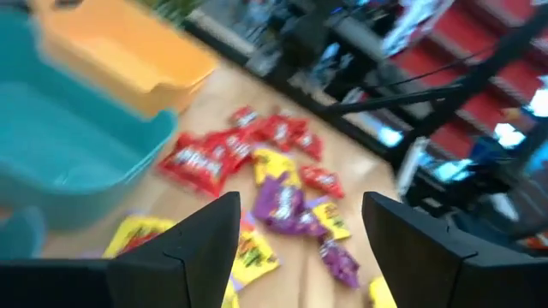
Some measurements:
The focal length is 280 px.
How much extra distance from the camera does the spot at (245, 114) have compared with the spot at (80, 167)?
About 226 mm.
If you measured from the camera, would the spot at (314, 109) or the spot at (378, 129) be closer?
The spot at (314, 109).
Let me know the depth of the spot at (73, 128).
About 296 mm.
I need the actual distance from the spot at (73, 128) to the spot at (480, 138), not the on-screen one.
About 3498 mm.
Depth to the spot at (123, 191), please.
About 238 mm.
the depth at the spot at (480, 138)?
About 2875 mm.
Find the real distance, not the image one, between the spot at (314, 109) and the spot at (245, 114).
About 240 mm.
